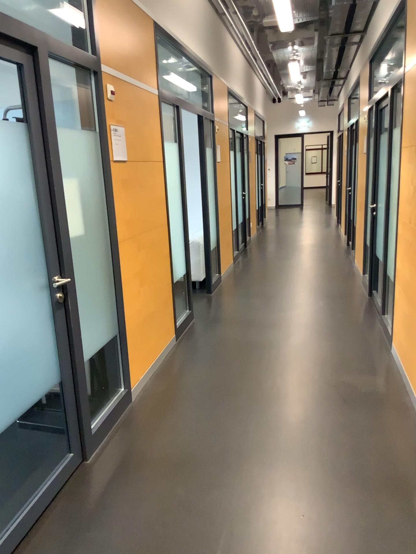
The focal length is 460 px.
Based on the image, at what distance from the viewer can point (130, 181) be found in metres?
3.07

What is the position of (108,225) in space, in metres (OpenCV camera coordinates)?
(-0.60, -0.28, 2.79)

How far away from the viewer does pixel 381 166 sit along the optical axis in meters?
3.92

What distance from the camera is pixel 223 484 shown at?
2223 mm

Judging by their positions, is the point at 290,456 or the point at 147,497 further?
the point at 290,456

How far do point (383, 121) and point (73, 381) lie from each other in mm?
3260

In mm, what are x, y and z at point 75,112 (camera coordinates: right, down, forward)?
(-756, -913, 2643)

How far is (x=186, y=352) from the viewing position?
12.6ft

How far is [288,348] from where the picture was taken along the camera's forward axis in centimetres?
381

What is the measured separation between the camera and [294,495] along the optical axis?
2129mm

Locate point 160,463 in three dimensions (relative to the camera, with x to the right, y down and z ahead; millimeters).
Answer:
(-246, 1012, 2414)

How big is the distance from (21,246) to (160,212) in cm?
186

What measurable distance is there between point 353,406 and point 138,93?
2546mm

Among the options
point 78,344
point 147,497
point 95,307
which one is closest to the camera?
point 147,497

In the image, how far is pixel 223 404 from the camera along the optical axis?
2984 mm

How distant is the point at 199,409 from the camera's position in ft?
9.66

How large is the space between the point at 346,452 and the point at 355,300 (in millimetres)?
2695

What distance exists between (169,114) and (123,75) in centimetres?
108

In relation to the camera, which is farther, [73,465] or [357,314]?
[357,314]

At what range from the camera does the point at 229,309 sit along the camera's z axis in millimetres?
4852

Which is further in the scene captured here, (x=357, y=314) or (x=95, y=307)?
(x=357, y=314)

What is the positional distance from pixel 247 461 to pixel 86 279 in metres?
1.30

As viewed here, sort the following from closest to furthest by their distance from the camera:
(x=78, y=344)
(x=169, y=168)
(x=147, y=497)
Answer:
(x=147, y=497), (x=78, y=344), (x=169, y=168)
